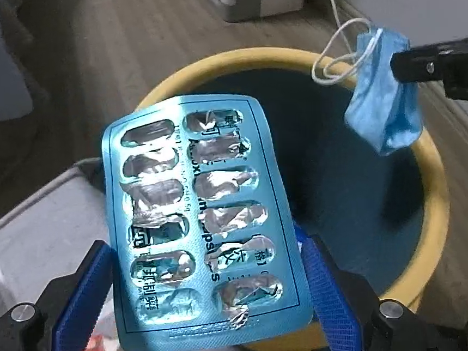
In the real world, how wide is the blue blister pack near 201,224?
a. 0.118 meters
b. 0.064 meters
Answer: b
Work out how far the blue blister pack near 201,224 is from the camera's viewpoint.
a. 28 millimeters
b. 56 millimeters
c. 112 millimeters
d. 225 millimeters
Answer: c
